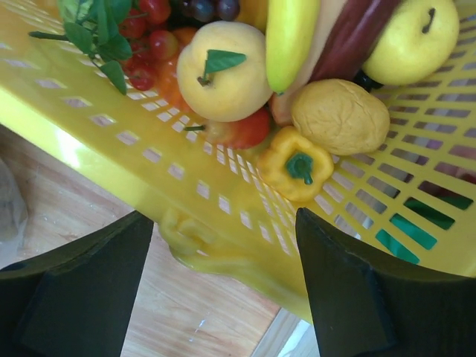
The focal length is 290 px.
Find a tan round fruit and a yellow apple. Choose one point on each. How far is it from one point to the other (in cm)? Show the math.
Tan round fruit: at (336, 114), depth ≈ 22.4 cm
Yellow apple: at (232, 93), depth ≈ 19.9 cm
Gap across the image ≈ 8.1 cm
Depth gap = 22.4 - 19.9 = 2.5 cm
Straight-line distance = √(gap across the image² + depth gap²) = √(8.1² + 2.5²) = 8.5 cm
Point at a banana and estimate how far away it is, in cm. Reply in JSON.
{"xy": [291, 18], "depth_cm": 17.8}
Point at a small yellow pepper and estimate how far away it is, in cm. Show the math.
Position in the image: (294, 166)
Opposite edges: (269, 147), (322, 187)
Apparent size = √((322 - 269)² + (187 - 147)²) = 66 px
Actual size ≈ 6.2 cm
Distance = focal length · actual size / apparent size = 290 · 6.2 / 66 = 27.2 cm
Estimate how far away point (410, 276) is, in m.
0.063
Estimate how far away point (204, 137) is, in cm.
24.8
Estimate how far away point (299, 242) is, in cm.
14.2
